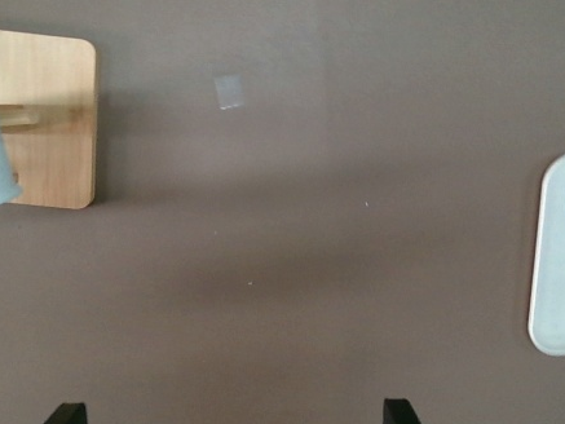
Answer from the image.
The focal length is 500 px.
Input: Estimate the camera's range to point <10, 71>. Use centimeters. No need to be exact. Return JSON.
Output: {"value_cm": 46}
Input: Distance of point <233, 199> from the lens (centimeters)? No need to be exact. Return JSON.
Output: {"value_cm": 50}
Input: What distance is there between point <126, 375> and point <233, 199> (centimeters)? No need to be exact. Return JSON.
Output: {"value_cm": 23}
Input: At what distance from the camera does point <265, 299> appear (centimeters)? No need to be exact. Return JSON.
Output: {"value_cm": 53}
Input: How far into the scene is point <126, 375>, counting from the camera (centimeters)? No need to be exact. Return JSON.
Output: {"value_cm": 54}
